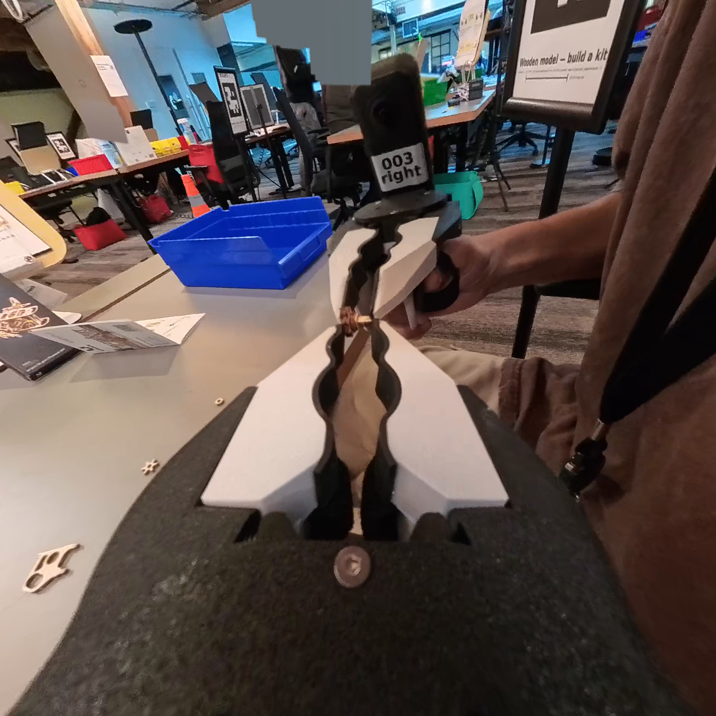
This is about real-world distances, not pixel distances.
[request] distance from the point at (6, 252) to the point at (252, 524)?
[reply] 76 centimeters
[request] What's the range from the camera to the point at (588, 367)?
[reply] 21 centimeters
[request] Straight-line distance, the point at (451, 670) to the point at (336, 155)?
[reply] 249 centimeters
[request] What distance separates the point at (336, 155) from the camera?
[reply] 207 centimeters
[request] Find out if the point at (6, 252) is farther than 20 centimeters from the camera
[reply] Yep
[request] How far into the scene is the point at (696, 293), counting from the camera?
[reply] 12 centimeters
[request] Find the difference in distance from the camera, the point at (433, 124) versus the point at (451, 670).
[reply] 135 centimeters
